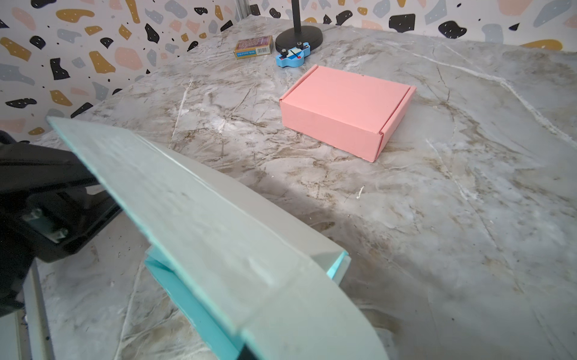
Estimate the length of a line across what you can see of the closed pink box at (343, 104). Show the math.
Actual size ≈ 11.0 cm
Edge pixels: (327, 143), (356, 73)
Size in pixels = √((356 - 327)² + (143 - 73)²) = 76 px
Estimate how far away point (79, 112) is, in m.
0.527
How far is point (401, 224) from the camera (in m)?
0.205
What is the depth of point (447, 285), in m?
0.170
